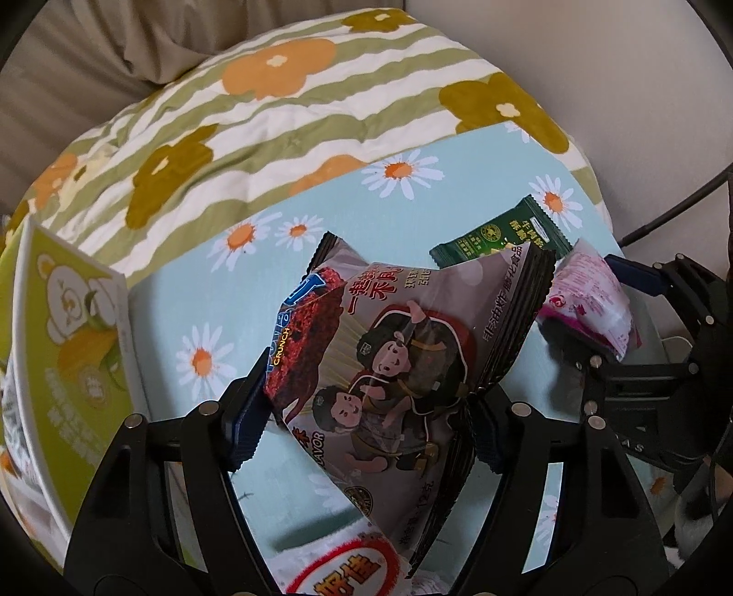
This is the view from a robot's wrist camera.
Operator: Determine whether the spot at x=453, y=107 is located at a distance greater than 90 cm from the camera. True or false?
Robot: false
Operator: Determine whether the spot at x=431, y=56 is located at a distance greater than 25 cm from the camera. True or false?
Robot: true
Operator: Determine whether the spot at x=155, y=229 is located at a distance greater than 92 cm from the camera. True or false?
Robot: false
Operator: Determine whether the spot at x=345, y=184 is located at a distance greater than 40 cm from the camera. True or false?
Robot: false
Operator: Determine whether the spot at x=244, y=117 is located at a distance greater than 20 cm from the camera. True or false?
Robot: true
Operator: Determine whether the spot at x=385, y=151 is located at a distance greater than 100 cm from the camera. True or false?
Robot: false
